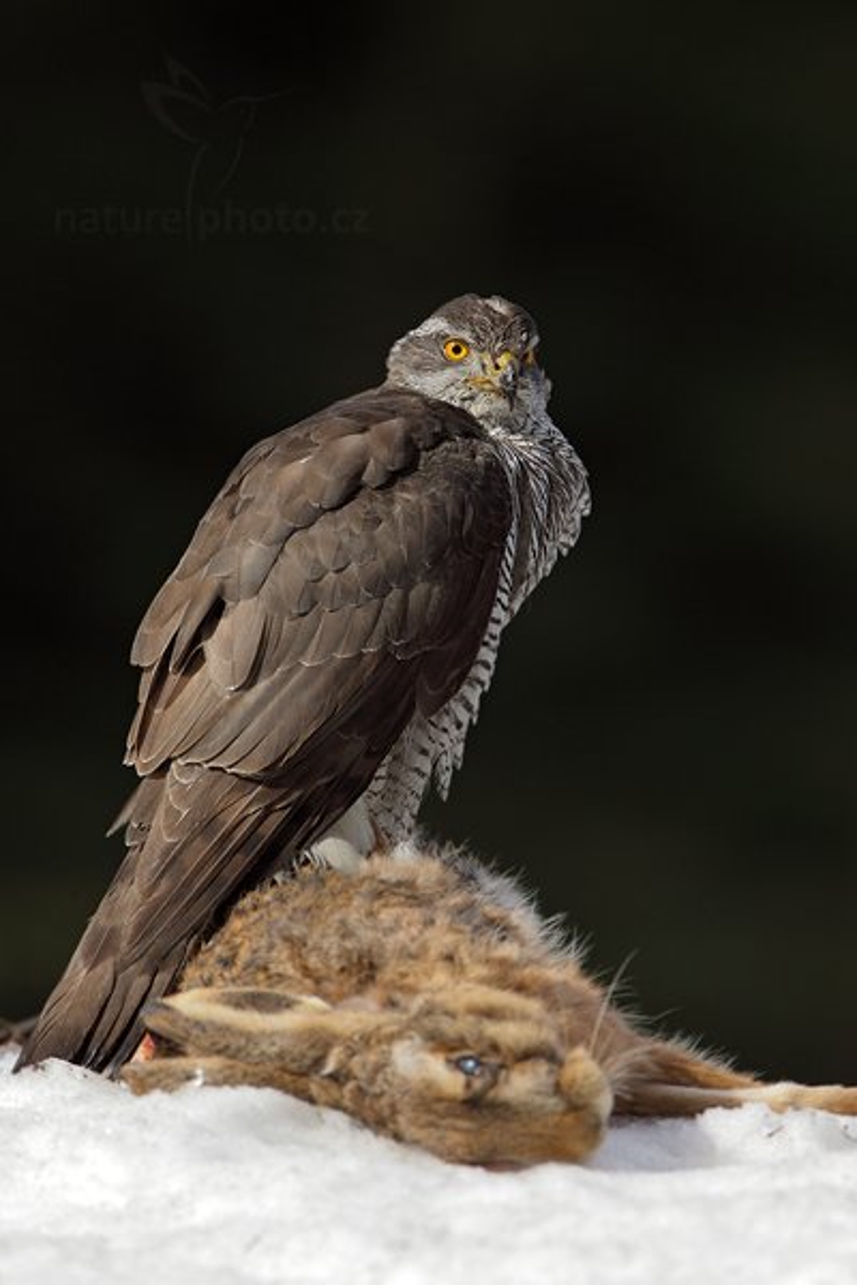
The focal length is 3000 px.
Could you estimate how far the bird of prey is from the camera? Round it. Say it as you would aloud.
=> One hundred sixty-six centimetres
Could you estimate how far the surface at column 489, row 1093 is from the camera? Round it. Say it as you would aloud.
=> One hundred twenty-three centimetres
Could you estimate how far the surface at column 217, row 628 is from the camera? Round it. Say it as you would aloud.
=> One hundred sixty-seven centimetres
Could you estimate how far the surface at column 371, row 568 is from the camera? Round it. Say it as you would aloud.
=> One hundred sixty-nine centimetres
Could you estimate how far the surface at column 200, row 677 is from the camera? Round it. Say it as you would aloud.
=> One hundred sixty-five centimetres
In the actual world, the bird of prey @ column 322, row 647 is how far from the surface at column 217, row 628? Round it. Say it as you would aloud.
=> Six centimetres
